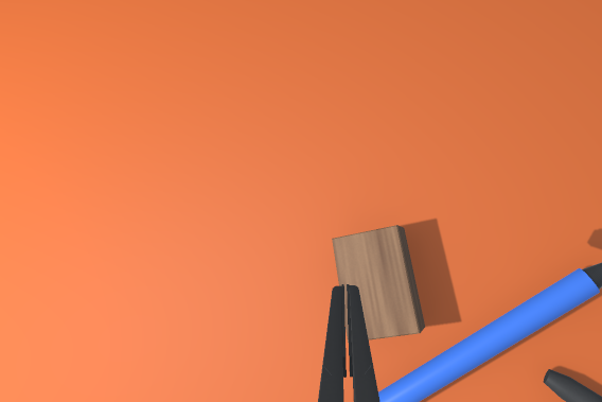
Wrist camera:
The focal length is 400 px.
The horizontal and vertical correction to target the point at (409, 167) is 1.3 inches to the right and 0.2 inches up.
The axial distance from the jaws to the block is 2.1 inches.
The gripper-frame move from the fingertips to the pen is 2.5 inches to the right, 1.8 inches down and 1.5 inches forward.
